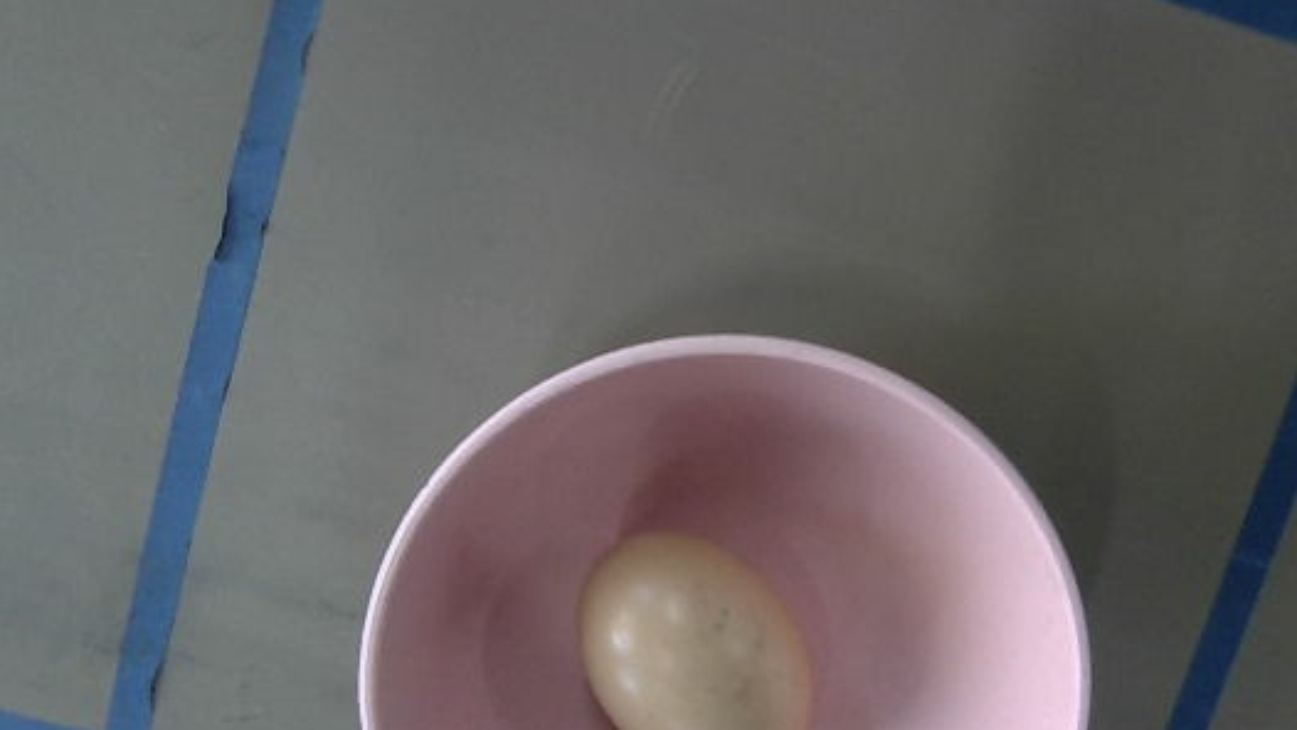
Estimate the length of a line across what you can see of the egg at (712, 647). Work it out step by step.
Physical size ~ 4.4 cm
Edge pixels: (615, 721), (778, 598)
Size in pixels = sqrt((778 - 615)**2 + (721 - 598)**2) = 204 px
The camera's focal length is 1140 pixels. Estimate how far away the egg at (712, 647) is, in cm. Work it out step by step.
Distance from the camera = focal length * physical size / size in pixels = 1140 * 4.4 / 204 = 24.6 cm
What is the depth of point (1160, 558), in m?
0.266
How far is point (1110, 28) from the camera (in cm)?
24.7
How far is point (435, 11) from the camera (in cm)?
24.4
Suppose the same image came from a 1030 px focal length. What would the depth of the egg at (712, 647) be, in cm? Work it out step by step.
Distance from the camera = focal length * physical size / size in pixels = 1030 * 4.4 / 204 = 22.2 cm
